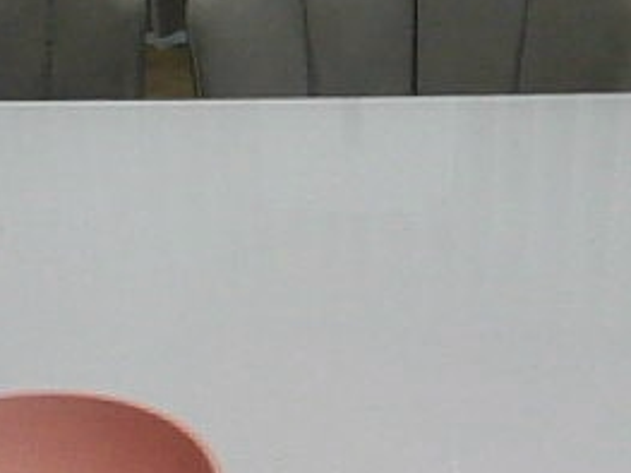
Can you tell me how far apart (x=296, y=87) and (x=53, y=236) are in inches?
25.56

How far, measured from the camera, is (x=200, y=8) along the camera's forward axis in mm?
1218

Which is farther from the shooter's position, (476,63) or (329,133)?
(476,63)

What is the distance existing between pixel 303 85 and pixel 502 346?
790 millimetres

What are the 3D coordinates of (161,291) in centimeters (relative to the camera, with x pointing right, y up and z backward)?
(-7.8, -2.8, -59.7)

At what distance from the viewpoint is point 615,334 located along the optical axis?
54.3cm

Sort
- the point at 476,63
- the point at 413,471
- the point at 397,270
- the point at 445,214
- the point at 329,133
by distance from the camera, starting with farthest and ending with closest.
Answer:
the point at 476,63 > the point at 329,133 > the point at 445,214 > the point at 397,270 > the point at 413,471

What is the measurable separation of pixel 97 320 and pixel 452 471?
0.207 metres

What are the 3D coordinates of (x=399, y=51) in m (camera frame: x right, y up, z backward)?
(0.092, 0.202, -1.311)

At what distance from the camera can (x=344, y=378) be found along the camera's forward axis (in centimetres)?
51.3

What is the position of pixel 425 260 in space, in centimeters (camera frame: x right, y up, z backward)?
(5.8, -1.3, -62.7)

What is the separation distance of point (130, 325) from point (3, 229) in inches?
6.10

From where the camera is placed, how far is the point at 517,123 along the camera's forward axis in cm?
83.5

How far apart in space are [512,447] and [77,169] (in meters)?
0.410

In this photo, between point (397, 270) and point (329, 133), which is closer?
point (397, 270)

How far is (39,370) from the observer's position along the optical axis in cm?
52.4

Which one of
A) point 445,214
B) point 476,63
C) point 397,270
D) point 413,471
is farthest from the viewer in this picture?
point 476,63

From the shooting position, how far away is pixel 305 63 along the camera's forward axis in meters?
1.290

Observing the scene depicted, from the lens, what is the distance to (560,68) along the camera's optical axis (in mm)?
1230

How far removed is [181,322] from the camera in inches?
22.27

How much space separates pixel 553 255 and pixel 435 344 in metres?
0.118

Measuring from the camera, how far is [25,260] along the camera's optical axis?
0.640m

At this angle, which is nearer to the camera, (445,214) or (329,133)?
(445,214)
